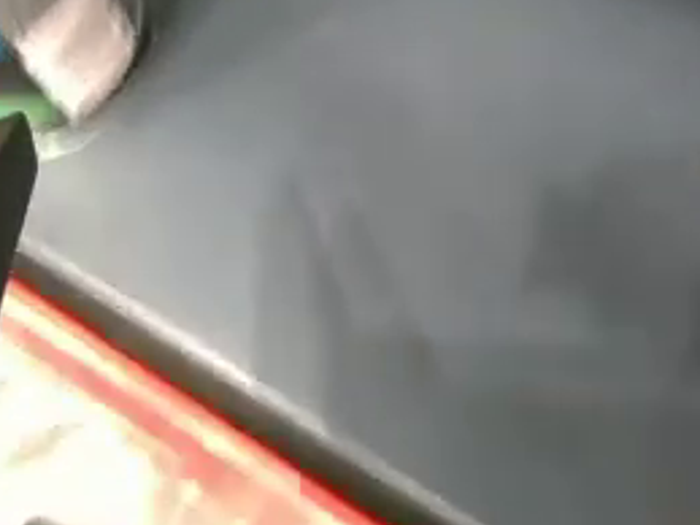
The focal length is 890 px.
Pixel x=82, y=339 is how far from the camera?
(1) 0.228 m
(2) 0.381 m
1
Depth estimate for pixel x=39, y=96, please.
(1) 0.211 m
(2) 0.453 m
(3) 0.046 m
(4) 0.098 m
1
Find the distance between pixel x=541, y=85 and the camera.
(1) 0.230 m
(2) 0.365 m
1
